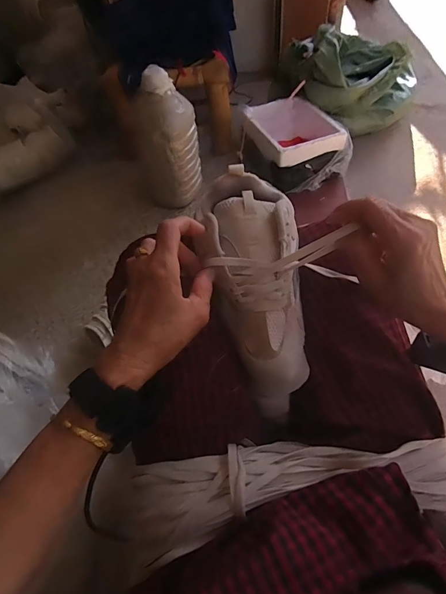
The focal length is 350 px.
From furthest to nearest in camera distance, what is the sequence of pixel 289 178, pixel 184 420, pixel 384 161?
pixel 384 161
pixel 289 178
pixel 184 420

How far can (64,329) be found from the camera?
38.25 inches

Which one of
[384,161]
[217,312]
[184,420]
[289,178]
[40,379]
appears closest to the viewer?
[184,420]

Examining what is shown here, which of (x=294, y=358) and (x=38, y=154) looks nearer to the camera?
(x=294, y=358)

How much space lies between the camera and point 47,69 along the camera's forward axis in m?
1.447

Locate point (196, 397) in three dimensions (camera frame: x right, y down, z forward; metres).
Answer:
(-0.027, 0.101, 0.347)

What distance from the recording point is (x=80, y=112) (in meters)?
1.494

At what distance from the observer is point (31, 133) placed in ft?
4.202

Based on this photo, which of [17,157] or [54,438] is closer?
[54,438]

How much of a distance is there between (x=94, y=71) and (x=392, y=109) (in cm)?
120.8

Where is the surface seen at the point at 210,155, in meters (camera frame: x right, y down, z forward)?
(-0.051, -0.582, 1.456)

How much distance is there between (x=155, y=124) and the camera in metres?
1.010

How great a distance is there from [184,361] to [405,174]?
4.352 ft

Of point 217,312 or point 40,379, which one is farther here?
point 40,379

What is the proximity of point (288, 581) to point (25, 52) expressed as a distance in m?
1.868

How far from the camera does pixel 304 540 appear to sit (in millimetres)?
257

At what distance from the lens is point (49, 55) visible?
4.693ft

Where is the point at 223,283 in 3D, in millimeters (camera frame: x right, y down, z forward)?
(0, -14, 363)

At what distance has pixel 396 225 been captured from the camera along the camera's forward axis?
283 mm

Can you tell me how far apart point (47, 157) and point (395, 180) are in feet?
4.260

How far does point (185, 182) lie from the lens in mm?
1145

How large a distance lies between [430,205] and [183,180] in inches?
33.73

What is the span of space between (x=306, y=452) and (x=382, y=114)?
146.9 centimetres
